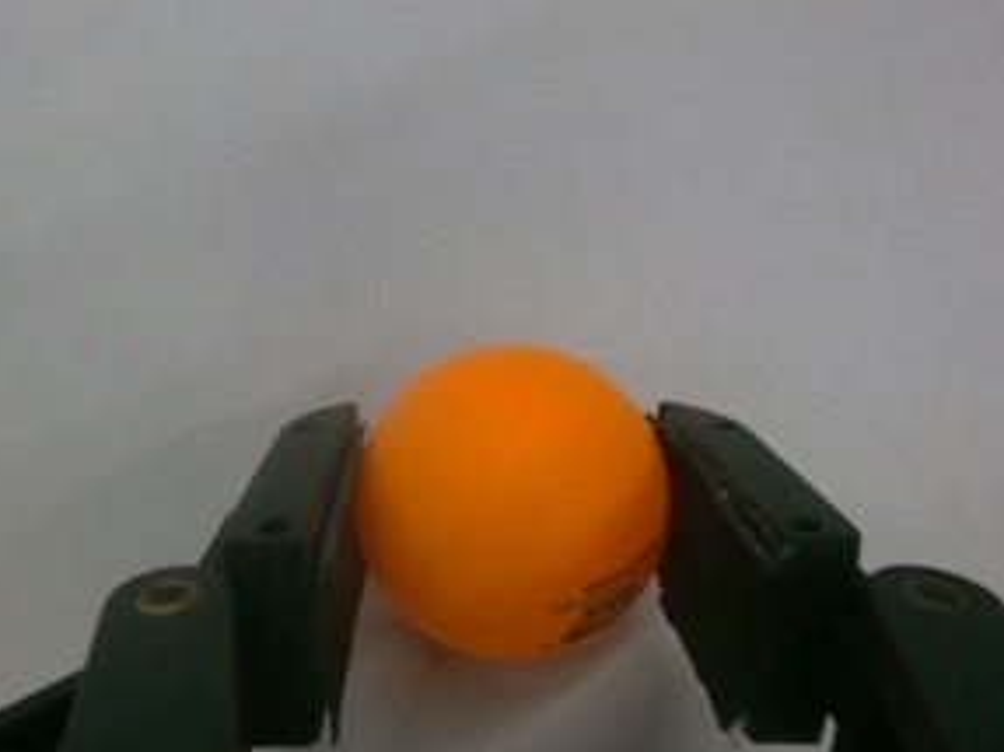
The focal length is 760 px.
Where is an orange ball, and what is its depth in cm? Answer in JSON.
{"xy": [512, 491], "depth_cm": 7.3}
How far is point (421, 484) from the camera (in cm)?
7.5
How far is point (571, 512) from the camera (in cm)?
7.3
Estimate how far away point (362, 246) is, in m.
0.137
